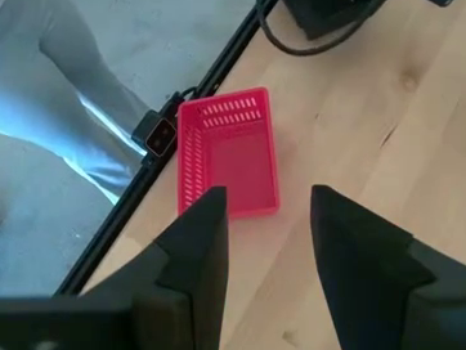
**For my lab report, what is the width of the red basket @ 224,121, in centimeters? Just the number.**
11.6

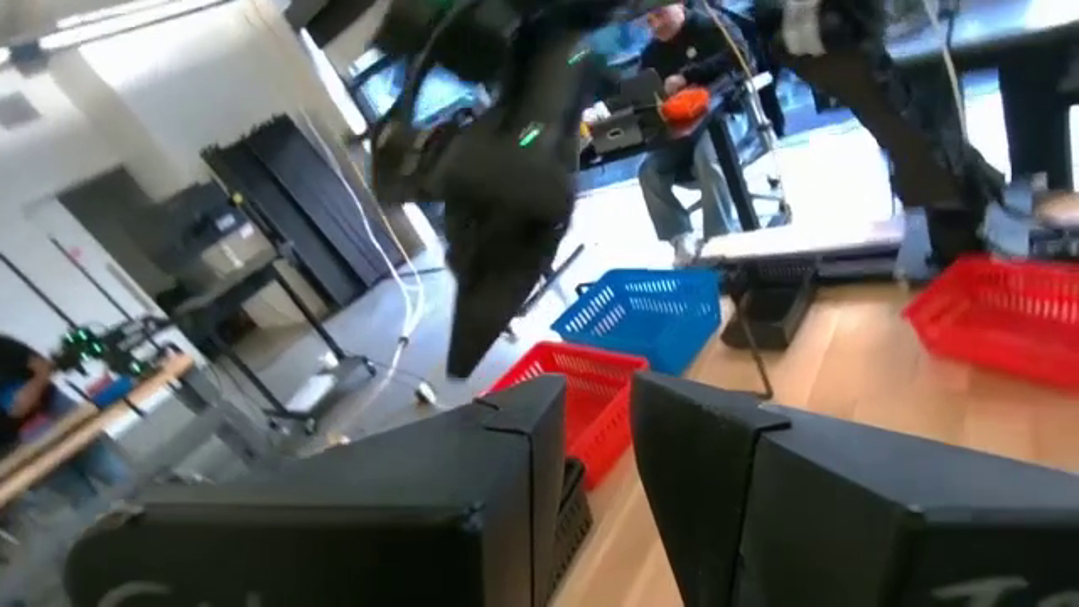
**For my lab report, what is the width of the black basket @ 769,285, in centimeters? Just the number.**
8.9

